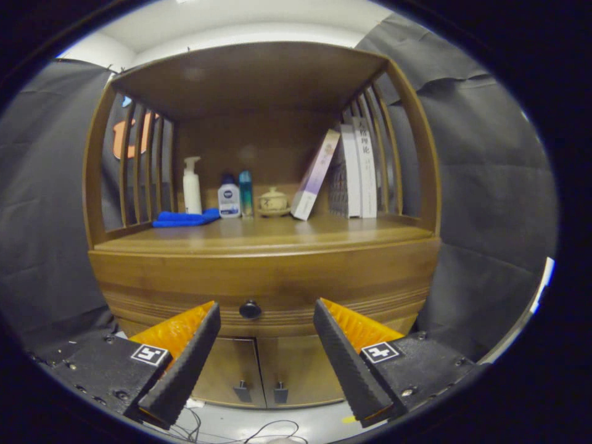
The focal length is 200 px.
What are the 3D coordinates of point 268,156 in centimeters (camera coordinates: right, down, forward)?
(-7.2, -21.3, 53.0)

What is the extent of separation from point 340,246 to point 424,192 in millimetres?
169

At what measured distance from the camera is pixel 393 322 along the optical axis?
247 mm

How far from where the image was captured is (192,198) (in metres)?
0.449

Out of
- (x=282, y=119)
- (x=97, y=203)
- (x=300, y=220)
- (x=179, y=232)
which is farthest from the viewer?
(x=282, y=119)

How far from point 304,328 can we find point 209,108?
24.14 inches

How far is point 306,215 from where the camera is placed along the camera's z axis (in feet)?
1.358

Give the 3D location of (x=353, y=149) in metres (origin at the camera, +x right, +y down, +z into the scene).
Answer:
(0.131, -0.179, 0.395)

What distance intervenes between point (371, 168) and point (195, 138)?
1.612 ft

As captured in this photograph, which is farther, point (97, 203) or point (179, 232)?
point (179, 232)

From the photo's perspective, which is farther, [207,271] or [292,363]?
[292,363]

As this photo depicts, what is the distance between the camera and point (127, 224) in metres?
0.285

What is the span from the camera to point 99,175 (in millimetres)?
195

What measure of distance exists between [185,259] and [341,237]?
0.200 m

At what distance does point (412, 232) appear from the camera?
0.256m

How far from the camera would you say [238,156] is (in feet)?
1.699

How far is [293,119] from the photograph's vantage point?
20.48 inches
